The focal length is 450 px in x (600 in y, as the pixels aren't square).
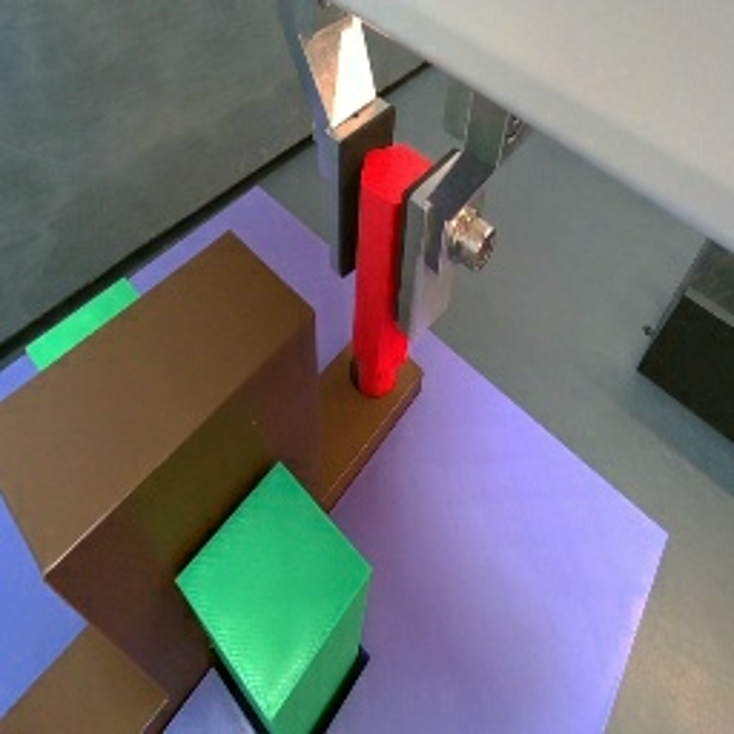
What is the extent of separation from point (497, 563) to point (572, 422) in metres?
0.124

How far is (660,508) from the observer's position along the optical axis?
0.231m

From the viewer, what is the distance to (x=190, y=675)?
0.127m

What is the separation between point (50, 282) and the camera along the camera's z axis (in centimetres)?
26.5

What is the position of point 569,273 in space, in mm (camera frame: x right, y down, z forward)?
(148, -51, 315)

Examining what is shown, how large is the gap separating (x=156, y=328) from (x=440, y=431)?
11.8 cm

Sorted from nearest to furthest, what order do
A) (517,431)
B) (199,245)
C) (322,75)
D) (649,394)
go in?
1. (322,75)
2. (517,431)
3. (199,245)
4. (649,394)

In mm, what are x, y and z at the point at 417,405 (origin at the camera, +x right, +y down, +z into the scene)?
(24, 11, 187)

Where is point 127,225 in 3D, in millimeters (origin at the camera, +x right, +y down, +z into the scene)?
(-150, -71, 289)

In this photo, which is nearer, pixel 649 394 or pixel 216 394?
pixel 216 394

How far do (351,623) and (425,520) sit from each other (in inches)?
2.52

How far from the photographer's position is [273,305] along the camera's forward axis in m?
0.099

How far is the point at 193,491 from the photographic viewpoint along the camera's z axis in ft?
0.296

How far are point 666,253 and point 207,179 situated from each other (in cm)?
34.0

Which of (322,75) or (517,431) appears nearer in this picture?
(322,75)

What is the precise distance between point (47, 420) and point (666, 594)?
250 millimetres

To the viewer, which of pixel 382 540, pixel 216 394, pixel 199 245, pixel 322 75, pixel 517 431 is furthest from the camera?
pixel 199 245

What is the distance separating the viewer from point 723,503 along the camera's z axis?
9.22 inches

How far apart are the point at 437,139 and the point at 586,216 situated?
0.132 m

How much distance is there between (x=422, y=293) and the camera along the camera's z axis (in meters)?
0.128

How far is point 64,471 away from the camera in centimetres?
7.7

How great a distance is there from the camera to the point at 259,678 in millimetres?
86

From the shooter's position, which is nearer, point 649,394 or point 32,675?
point 32,675
